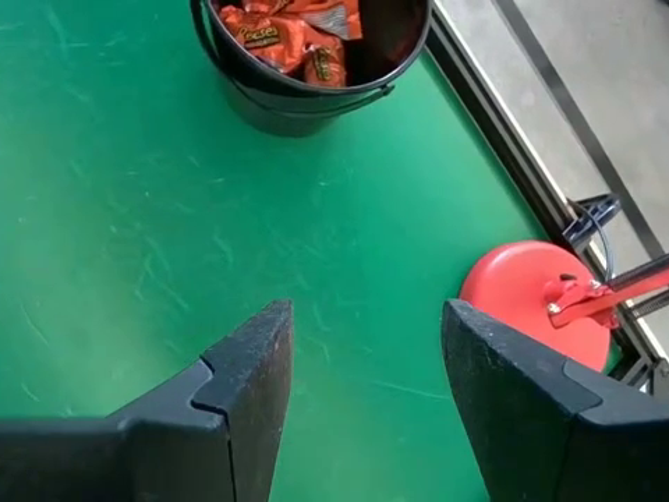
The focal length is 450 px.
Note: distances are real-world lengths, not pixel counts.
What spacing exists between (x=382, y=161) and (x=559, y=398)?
0.347 m

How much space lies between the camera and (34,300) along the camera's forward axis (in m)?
0.303

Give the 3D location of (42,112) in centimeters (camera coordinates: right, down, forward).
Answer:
(-20.8, -9.9, 32.1)

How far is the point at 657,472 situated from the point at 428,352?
345 mm

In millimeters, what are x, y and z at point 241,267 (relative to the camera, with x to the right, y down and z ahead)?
(-70, 12, 347)

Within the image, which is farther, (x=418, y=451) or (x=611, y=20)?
(x=611, y=20)

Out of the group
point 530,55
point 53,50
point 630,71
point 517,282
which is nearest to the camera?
point 53,50

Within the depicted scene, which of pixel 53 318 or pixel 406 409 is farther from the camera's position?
pixel 406 409

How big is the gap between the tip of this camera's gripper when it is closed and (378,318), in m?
0.268

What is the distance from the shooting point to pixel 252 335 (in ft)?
0.276

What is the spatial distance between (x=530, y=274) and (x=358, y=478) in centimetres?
22.1

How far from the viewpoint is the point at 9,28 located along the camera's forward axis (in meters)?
0.322

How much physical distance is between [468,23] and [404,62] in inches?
57.01

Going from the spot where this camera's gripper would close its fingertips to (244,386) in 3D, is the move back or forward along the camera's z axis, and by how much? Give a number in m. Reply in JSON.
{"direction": "back", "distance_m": 0.043}

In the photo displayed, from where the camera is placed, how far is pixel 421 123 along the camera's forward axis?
1.355ft

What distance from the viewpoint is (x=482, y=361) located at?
8.3 centimetres

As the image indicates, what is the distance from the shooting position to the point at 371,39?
1.154ft

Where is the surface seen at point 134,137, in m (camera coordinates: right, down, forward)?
(-0.149, -0.085, 0.337)

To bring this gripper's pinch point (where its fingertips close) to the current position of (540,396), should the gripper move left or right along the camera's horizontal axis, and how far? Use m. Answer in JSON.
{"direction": "right", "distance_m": 0.019}

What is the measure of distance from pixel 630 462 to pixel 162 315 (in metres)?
0.318

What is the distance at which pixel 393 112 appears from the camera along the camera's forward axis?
15.97 inches

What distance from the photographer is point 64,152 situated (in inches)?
12.64

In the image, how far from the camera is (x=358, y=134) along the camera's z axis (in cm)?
39.2

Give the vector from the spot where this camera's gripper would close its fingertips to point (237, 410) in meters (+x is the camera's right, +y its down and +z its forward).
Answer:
(-0.024, 0.004, -0.047)

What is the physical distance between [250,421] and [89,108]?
0.336 meters

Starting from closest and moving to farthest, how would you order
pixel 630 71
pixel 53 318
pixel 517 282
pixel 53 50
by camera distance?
1. pixel 53 318
2. pixel 53 50
3. pixel 517 282
4. pixel 630 71

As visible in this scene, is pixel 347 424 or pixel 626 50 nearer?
pixel 347 424
